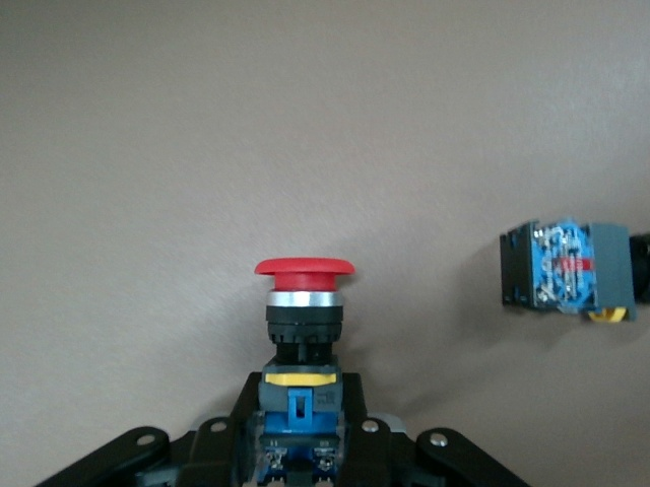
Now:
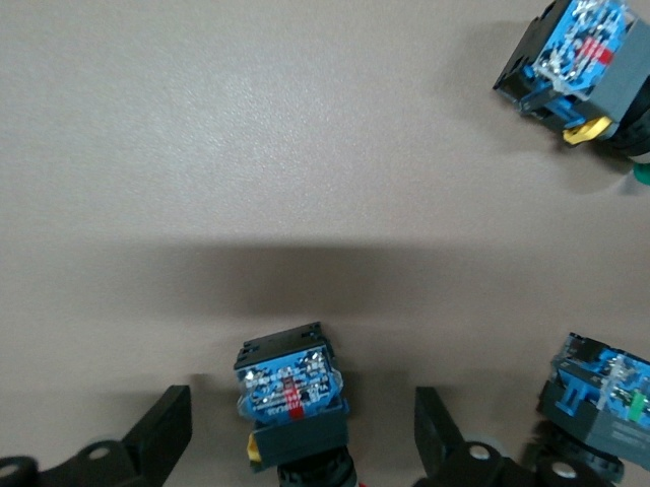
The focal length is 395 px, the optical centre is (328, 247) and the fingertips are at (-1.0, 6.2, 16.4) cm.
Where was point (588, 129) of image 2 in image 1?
[610, 315]
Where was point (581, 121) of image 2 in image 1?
[599, 312]
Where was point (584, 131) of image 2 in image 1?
[608, 318]
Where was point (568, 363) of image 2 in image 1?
out of view
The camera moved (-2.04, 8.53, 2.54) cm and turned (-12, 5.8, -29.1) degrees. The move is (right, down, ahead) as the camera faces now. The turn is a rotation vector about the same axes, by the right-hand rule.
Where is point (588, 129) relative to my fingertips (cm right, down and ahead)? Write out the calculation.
Match in image 1: (610, 315)
Lens distortion: small
Without the rotation = (610, 315) rotated by (12, -5.8, 29.1) degrees = (503, 340)
Shift in y = 340 - 129 = 211 px
Pixels from centre = 340 - 247 = 93 px
Depth = (focal length × move down - pixels from centre × move ahead) / shift = (395 × 8.53 - 93 × 2.54) / 211 = (3369.35 - 236.22) / 211 = 3133.13 / 211 = 14.8 cm
Right of the camera ≈ 9.9 cm
Down from the camera ≈ -4.5 cm
From the fingertips = (right, down, depth) - fingertips = (9.9, -4.5, 14.8) - (-1.0, 6.2, 16.4) = (10.9, -10.7, -1.6) cm
Would the fingertips close on that exact spot? no
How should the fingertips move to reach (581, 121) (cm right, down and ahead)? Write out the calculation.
Match in image 1: (599, 312)
Lens distortion: small
Without the rotation = (599, 312) rotated by (12, -5.8, 29.1) degrees = (497, 333)
Shift in y = 333 - 121 = 212 px
Pixels from centre = 333 - 247 = 86 px
Depth = (focal length × move down - pixels from centre × move ahead) / shift = (395 × 8.53 - 86 × 2.54) / 212 = (3369.35 - 218.44) / 212 = 3150.91 / 212 = 14.9 cm
Right of the camera ≈ 9.7 cm
Down from the camera ≈ -4.8 cm
From the fingertips = (right, down, depth) - fingertips = (9.7, -4.8, 14.9) - (-1.0, 6.2, 16.4) = (10.7, -11.0, -1.5) cm
Would the fingertips close on that exact spot? no
